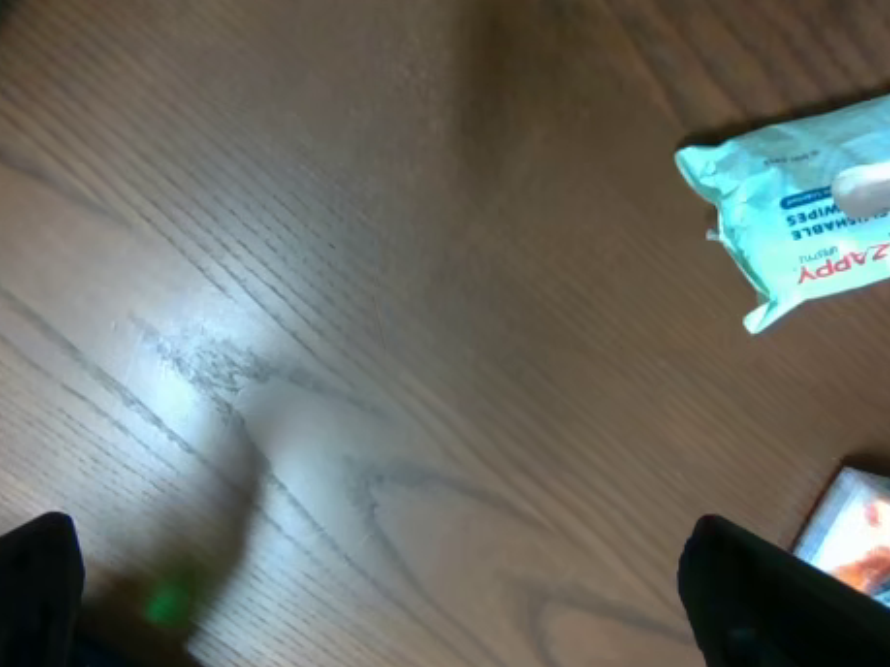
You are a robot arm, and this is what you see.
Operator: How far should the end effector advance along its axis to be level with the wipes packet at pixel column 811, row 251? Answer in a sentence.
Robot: Counting only the direction the gripper points, the wipes packet at pixel column 811, row 251 is ahead of the jaw tips by 0.155m.
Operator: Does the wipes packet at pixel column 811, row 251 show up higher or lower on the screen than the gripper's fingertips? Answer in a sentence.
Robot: In the photo, the wipes packet at pixel column 811, row 251 appears higher than the gripper's fingertips.
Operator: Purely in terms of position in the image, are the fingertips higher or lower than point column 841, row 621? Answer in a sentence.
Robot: In the image, the fingertips appear higher than point column 841, row 621.
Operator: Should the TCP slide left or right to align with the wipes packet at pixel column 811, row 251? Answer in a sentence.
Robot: In this image, the wipes packet at pixel column 811, row 251 sits on the gripper's right.
